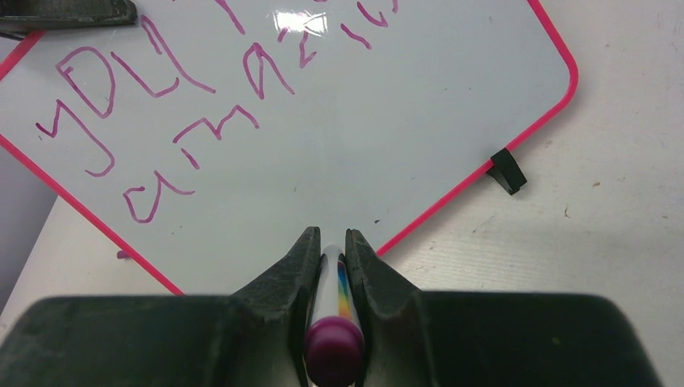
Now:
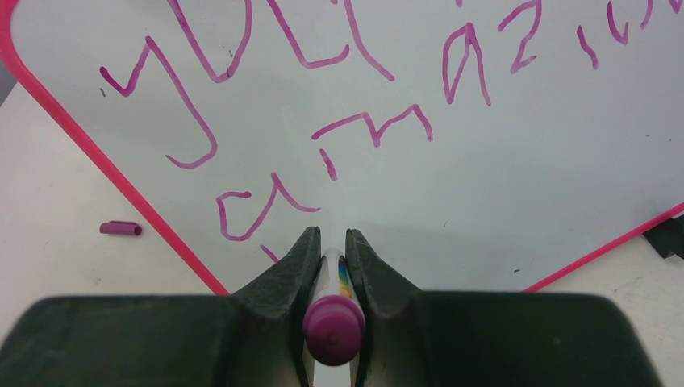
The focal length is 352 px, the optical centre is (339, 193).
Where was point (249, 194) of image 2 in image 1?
[143, 188]
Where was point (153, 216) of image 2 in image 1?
[88, 214]
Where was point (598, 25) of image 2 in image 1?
[357, 18]
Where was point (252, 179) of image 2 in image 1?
[142, 177]
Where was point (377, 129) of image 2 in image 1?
[215, 127]
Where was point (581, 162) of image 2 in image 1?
[394, 121]
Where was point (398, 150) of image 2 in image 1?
[237, 139]
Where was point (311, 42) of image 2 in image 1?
[153, 80]
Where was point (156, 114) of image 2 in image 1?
[72, 145]
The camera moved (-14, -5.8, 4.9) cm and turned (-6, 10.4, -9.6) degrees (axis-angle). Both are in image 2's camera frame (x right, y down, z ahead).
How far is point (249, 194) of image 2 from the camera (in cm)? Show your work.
In image 1: (143, 188)
Lens distortion: small
Without the rotation = (143, 188) rotated by (6, -10.4, 9.6) degrees = (53, 104)
Disparity in x = 53 − 249 = -196 px
Pixels from centre = 53 − 339 = -286 px
Depth = (focal length × move right − pixels from centre × move ahead) / disparity = (352 × (-14) − (-286) × 4.9) / (-196) = (-4928 − (-1401.4)) / (-196) = -3526.6 / (-196) = 18.0 cm
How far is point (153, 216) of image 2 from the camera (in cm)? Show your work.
In image 1: (88, 214)
Lens distortion: small
Without the rotation = (88, 214) rotated by (6, -10.4, 9.6) degrees = (-23, 122)
Disparity in x = -23 − 153 = -176 px
Pixels from centre = -23 − 339 = -362 px
Depth = (focal length × move right − pixels from centre × move ahead) / disparity = (352 × (-14) − (-362) × 4.9) / (-176) = (-4928 − (-1773.8)) / (-176) = -3154.2 / (-176) = 17.9 cm
